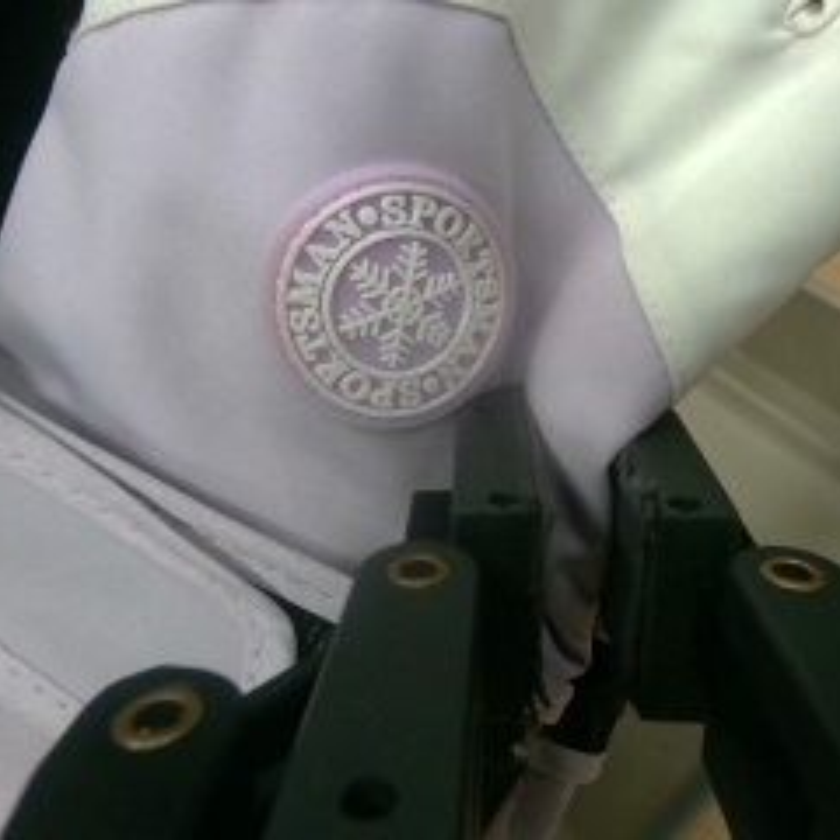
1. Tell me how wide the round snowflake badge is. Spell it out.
Three centimetres.
